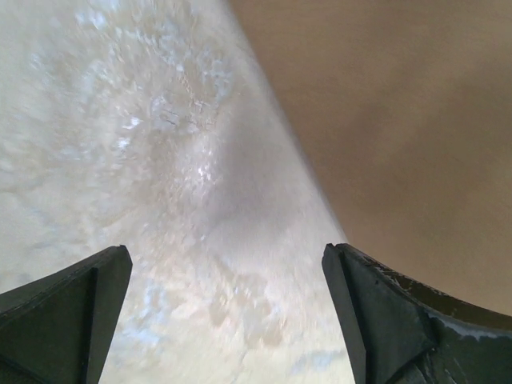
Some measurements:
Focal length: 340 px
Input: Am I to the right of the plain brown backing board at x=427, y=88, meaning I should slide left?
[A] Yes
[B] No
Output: B
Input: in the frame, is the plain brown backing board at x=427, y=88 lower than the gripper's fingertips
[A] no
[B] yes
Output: A
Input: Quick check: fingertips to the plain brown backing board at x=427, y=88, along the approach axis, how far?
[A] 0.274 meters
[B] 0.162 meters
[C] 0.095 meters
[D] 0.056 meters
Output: D
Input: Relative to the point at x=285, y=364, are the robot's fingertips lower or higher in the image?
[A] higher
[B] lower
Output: A
